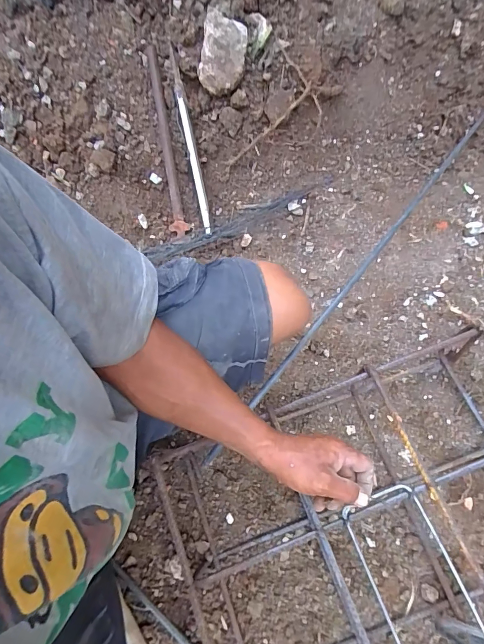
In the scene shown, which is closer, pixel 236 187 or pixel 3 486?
pixel 3 486

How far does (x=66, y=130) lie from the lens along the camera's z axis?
87.1 centimetres

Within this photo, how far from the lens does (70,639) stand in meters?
0.356

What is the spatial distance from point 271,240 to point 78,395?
0.673 meters

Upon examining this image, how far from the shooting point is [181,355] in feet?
1.347

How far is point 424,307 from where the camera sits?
2.443ft

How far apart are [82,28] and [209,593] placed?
1.110 m

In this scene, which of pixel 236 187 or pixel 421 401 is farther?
pixel 236 187

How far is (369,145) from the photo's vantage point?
3.079ft

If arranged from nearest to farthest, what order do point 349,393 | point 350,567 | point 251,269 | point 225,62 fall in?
1. point 251,269
2. point 350,567
3. point 349,393
4. point 225,62

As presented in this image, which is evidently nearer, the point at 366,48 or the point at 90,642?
the point at 90,642

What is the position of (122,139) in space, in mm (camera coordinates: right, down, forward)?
(-267, -408, 880)

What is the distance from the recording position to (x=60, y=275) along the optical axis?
0.261 meters

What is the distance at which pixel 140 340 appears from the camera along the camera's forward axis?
388 mm

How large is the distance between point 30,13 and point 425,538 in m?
1.250

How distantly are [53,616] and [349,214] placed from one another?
830 millimetres

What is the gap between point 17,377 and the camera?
0.749 feet

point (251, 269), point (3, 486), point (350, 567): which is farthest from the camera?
point (350, 567)

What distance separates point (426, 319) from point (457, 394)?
0.472 feet

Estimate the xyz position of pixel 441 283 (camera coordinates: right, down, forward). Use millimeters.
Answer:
(389, -74, 766)

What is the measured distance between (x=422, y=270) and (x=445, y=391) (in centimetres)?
25.2

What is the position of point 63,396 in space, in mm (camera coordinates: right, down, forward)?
(-126, 53, 278)

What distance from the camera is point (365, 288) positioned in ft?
2.646
